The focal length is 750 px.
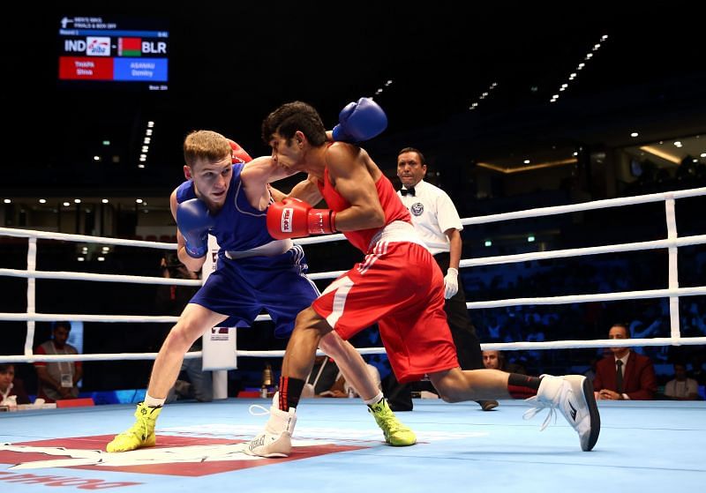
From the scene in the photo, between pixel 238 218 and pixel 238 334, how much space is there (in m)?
8.13

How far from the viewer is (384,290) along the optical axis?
1968 mm

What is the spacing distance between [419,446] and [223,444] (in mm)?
566

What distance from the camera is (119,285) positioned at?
10.3m

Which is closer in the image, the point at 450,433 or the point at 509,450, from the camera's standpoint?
the point at 509,450

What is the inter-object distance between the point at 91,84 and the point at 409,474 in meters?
14.3

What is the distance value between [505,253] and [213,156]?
8.67 metres

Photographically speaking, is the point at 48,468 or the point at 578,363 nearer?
the point at 48,468

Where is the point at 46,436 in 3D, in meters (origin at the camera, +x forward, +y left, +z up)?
(2.54, 1.03, -0.64)

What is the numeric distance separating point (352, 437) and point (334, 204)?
0.77m

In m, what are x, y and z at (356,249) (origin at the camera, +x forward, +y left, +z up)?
(10.55, -0.04, -0.04)

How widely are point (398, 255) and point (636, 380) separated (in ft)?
8.72

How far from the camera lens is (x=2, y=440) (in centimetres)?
240

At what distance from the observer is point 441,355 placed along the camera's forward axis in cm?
201

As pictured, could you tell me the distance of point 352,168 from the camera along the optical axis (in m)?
1.98

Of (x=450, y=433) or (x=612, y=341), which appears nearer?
(x=450, y=433)

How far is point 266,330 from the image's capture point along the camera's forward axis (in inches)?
373

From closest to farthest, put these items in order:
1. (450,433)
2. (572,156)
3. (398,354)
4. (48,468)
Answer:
(48,468) < (398,354) < (450,433) < (572,156)

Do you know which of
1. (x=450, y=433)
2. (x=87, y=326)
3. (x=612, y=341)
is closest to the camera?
(x=450, y=433)

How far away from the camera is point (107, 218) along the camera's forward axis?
18.0 m

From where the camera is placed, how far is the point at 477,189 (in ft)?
49.7

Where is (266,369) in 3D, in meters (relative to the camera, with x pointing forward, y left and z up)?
(6.16, 0.70, -1.00)

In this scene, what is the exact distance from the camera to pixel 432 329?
203 cm
